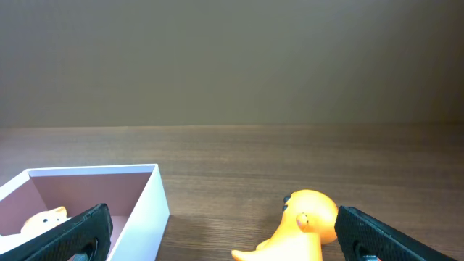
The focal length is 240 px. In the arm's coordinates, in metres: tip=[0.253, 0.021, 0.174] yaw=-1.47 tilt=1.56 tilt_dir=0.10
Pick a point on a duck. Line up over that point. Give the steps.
Duck: pixel (43, 217)
Going straight down, the gripper lands: below the picture
Error right in the picture ~ -0.252 m
Error up in the picture ~ 0.153 m
Picture right, in the arm's axes = (cos(yaw), sin(yaw)) = (cos(-1.47), sin(-1.47)) = (0.101, -0.995)
Picture up, in the arm's axes = (-sin(yaw), cos(yaw)) = (0.995, 0.101)
Move = error right * picture right + error up * picture up = -0.252 * (0.101, -0.995) + 0.153 * (0.995, 0.101) = (0.127, 0.266) m
Goal = tip + move = (0.253, 0.021) + (0.127, 0.266) = (0.380, 0.287) m
Distance to move = sqrt(0.127**2 + 0.266**2) = 0.295 m
Lined up before the move (within 0.02 m)? 0.295 >= 0.02, so no
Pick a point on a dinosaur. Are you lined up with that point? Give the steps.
Dinosaur: pixel (308, 217)
Going straight down, the gripper lands: below the picture
Error right in the picture ~ 0.080 m
Error up in the picture ~ 0.123 m
Picture right, in the arm's axes = (cos(yaw), sin(yaw)) = (cos(-1.47), sin(-1.47)) = (0.101, -0.995)
Picture up, in the arm's axes = (-sin(yaw), cos(yaw)) = (0.995, 0.101)
Move = error right * picture right + error up * picture up = 0.080 * (0.101, -0.995) + 0.123 * (0.995, 0.101) = (0.130, -0.067) m
Goal = tip + move = (0.253, 0.021) + (0.130, -0.067) = (0.383, -0.046) m
Distance to move = sqrt(0.130**2 + (-0.067)**2) = 0.146 m
Lined up (within 0.02 m)? 0.146 >= 0.02, so no
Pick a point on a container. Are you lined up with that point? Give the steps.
Container: pixel (156, 206)
Going straight down, the gripper lands: below the picture
Error right in the picture ~ -0.103 m
Error up in the picture ~ 0.158 m
Picture right, in the arm's axes = (cos(yaw), sin(yaw)) = (cos(-1.47), sin(-1.47)) = (0.101, -0.995)
Picture up, in the arm's axes = (-sin(yaw), cos(yaw)) = (0.995, 0.101)
Move = error right * picture right + error up * picture up = -0.103 * (0.101, -0.995) + 0.158 * (0.995, 0.101) = (0.147, 0.118) m
Goal = tip + move = (0.253, 0.021) + (0.147, 0.118) = (0.400, 0.139) m
Distance to move = sqrt(0.147**2 + 0.118**2) = 0.189 m
Lined up (within 0.02 m)? 0.189 >= 0.02, so no
